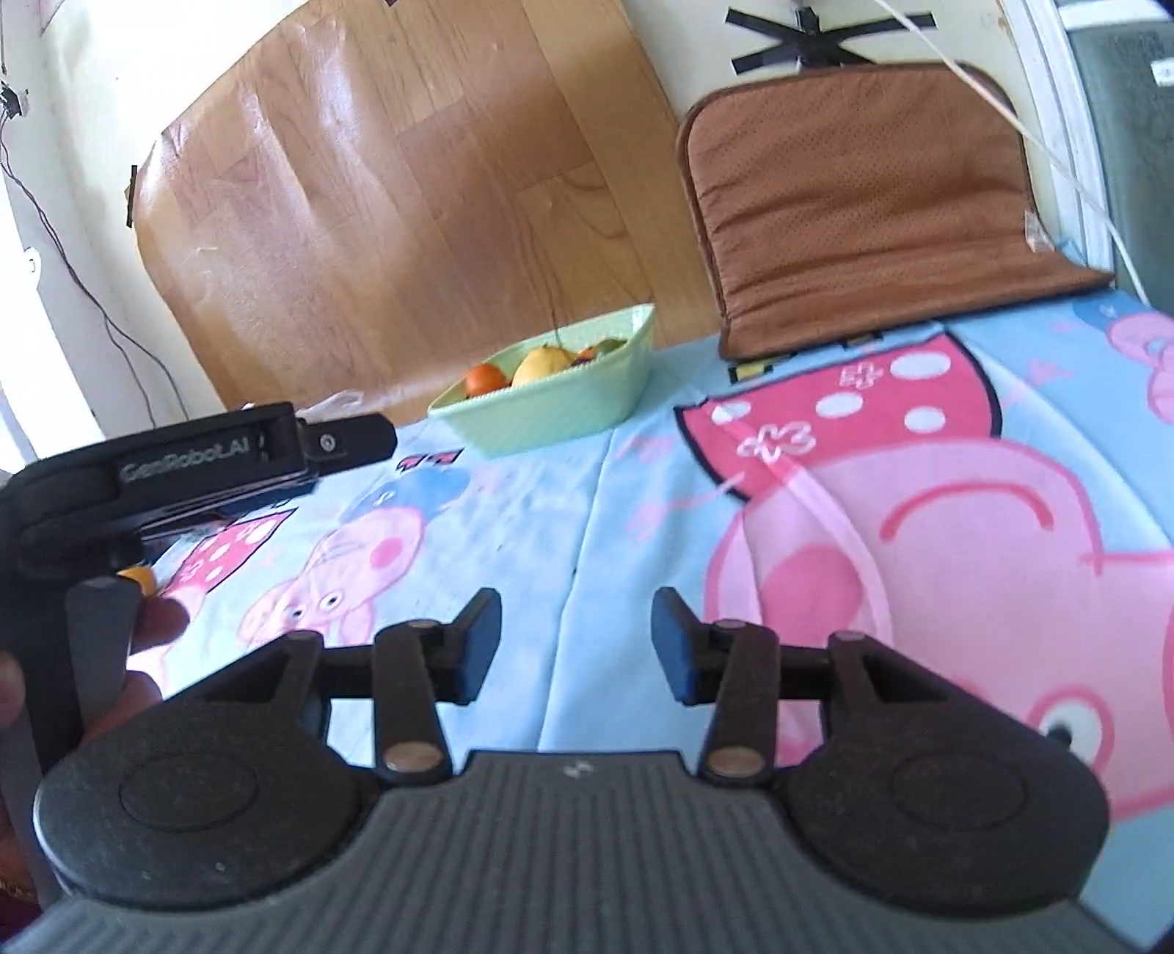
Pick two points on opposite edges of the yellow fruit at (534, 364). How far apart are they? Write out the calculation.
Physical size ≈ 4.2 cm
Opposite edges: (515, 372), (567, 353)
Apparent size = sqrt((567 - 515)^2 + (372 - 353)^2) = 55 px
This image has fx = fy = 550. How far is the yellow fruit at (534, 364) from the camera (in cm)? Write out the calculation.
Distance = focal length * physical size / apparent size = 550 * 4.2 / 55 = 42.0 cm
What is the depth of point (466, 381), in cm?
46.0
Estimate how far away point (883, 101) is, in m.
0.368
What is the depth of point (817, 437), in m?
0.271
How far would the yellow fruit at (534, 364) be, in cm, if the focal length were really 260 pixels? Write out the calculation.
Distance = focal length * physical size / apparent size = 260 * 4.2 / 55 = 19.9 cm
